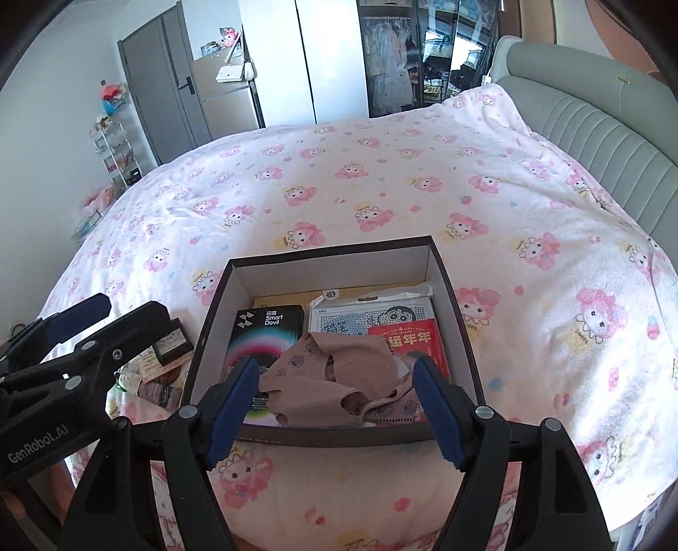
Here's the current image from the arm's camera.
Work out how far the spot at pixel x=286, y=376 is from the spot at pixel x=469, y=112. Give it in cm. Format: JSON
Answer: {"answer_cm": 114.2}
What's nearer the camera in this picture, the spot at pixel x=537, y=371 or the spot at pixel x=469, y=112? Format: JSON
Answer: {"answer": "spot at pixel x=537, y=371"}
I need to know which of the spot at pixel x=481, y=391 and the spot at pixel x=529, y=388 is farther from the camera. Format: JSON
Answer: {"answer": "spot at pixel x=529, y=388"}
